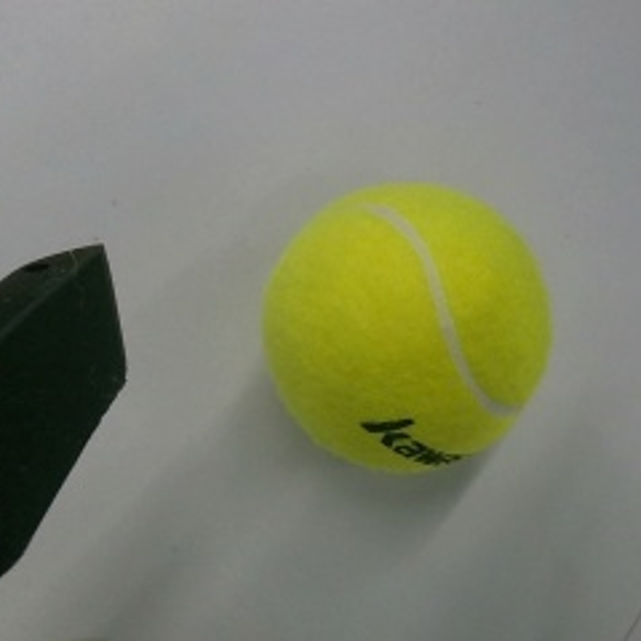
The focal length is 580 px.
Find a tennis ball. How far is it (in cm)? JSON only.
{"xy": [407, 327], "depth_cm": 10.6}
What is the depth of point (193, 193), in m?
0.18
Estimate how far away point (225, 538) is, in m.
0.14
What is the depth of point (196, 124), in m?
0.19
